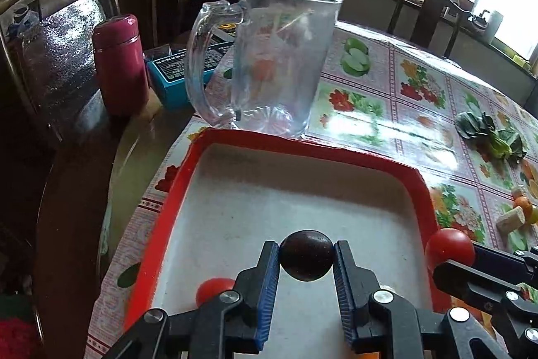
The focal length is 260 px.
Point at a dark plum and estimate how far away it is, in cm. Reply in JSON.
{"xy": [307, 255], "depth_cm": 11.3}
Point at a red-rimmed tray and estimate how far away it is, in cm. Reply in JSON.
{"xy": [302, 150], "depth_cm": 22.1}
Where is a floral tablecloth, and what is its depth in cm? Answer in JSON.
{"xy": [401, 93], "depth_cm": 35.2}
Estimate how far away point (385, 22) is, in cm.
120.2
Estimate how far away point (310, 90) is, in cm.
22.1
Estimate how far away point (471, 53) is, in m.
1.192
